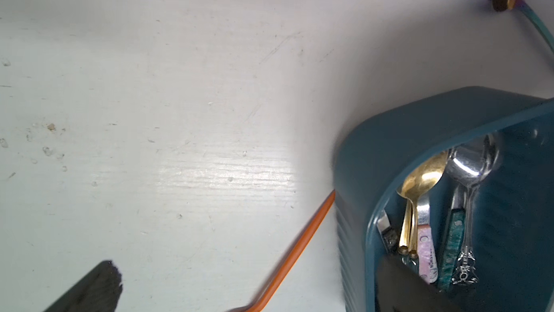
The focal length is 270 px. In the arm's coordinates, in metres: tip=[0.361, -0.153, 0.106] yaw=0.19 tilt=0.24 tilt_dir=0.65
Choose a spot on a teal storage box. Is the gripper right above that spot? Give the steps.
Teal storage box: at (534, 197)
Where the gripper would land: (222, 147)
Offset right in the image ~ 0.257 m
Offset up in the image ~ -0.059 m
Image right, in the arm's axes = (cos(yaw), sin(yaw)) = (cos(0.19), sin(0.19)) = (0.982, 0.189)
Image up, in the arm's axes = (-sin(yaw), cos(yaw)) = (-0.189, 0.982)
Move = offset right * image right + offset up * image up = 0.257 * (0.982, 0.189) + (-0.059) * (-0.189, 0.982) = (0.264, -0.009) m
Goal = tip + move = (0.361, -0.153) + (0.264, -0.009) = (0.625, -0.162) m
Length of the move = sqrt(0.264**2 + (-0.009)**2) = 0.264 m
Lined up (within 0.02 m)? 0.264 >= 0.02, so no
